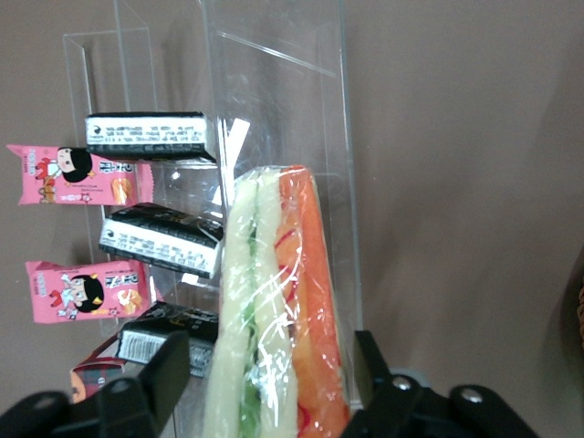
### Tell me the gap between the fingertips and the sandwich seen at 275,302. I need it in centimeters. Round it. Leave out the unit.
2

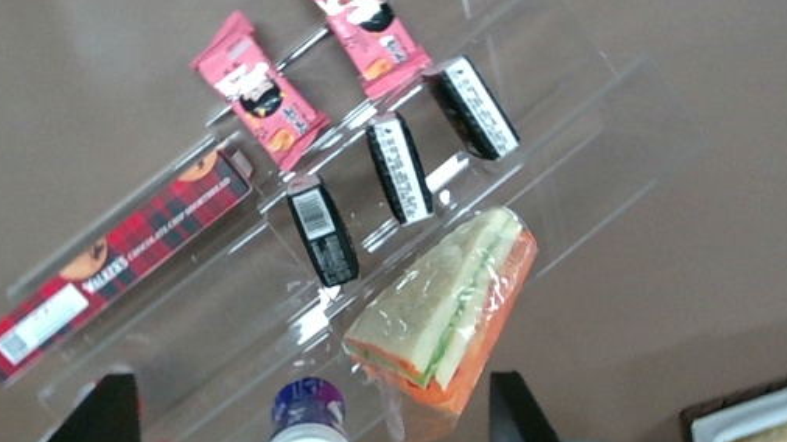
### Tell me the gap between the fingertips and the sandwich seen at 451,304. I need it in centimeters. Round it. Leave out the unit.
20

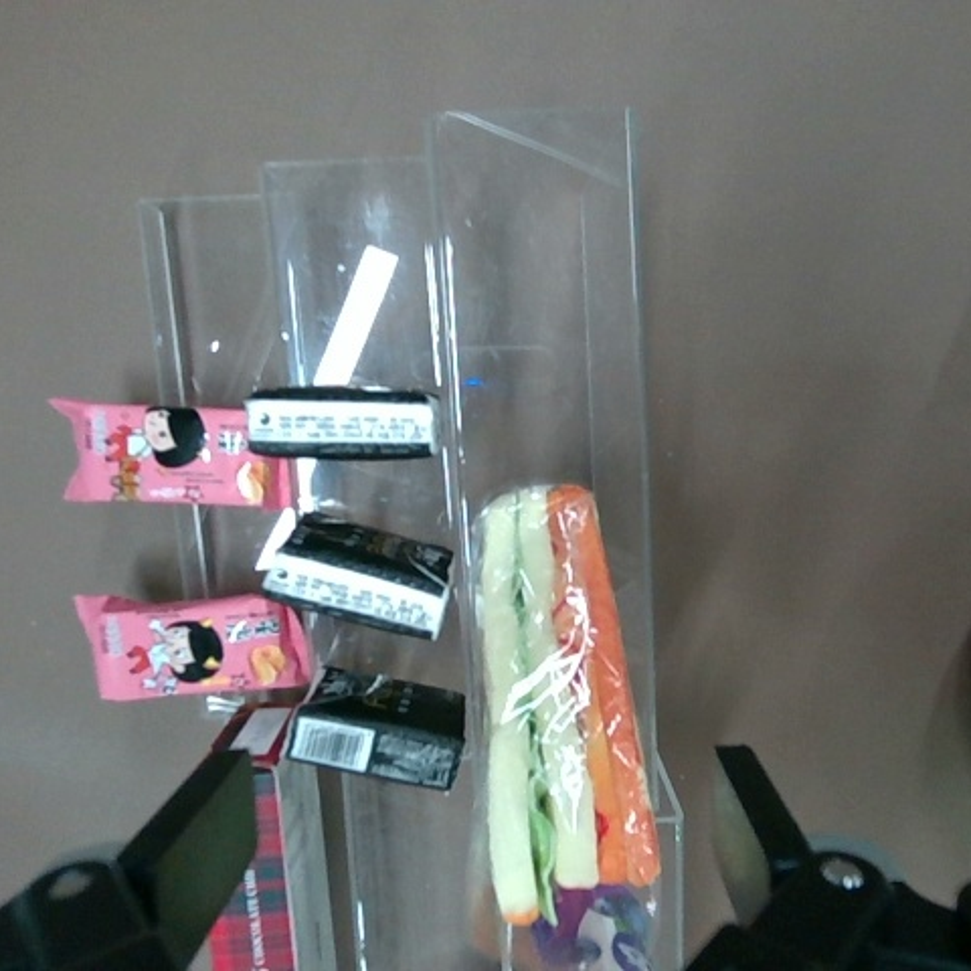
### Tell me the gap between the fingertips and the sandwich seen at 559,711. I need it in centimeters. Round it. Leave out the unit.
10

